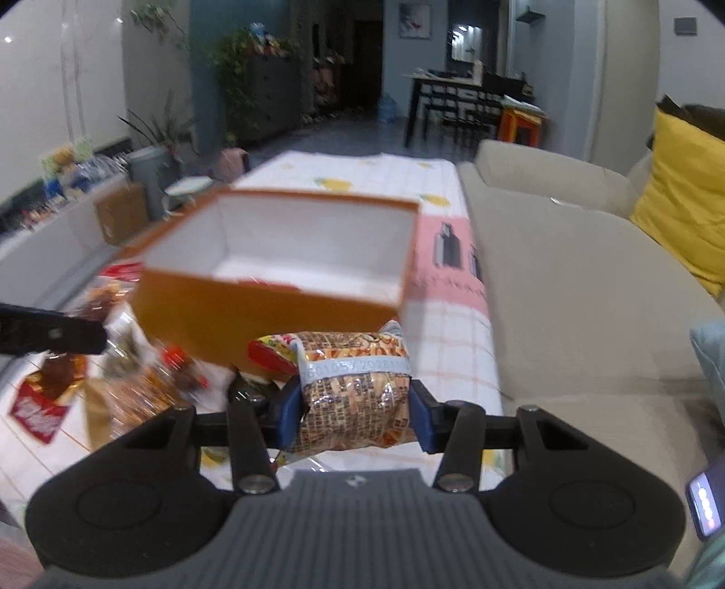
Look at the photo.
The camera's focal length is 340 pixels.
Q1. is the camera less than 70 cm away from the spot at pixel column 125, row 365
Return JSON.
A1. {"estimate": true}

Q2. Under 10 cm from the camera, the spot at pixel column 499, row 474? Return JSON.
A2. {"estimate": false}

Q3. What's the depth of the spot at pixel column 123, row 85 in this frame (centimetres)? A rough figure will do. Return JSON.
A3. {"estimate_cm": 144}

Q4. what is distance between the spot at pixel column 123, row 85 and the spot at pixel column 499, row 474
Give it in centimetres. A rough figure will do. Return JSON.
A4. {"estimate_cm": 256}

Q5. What depth does the camera see the spot at pixel column 399, row 431 at (centimetres)? A rough figure will do. Return JSON.
A5. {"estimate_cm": 13}

